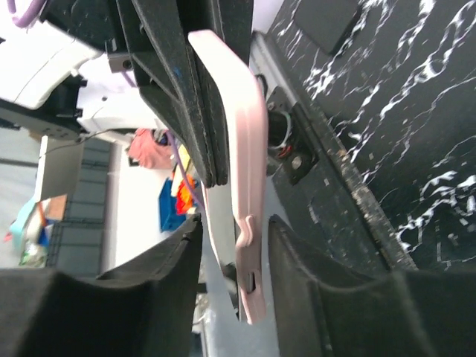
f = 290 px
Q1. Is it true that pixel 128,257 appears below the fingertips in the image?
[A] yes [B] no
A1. A

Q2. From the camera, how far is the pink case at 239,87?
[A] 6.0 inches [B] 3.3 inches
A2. B

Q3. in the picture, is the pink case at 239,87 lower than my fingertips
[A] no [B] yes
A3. A

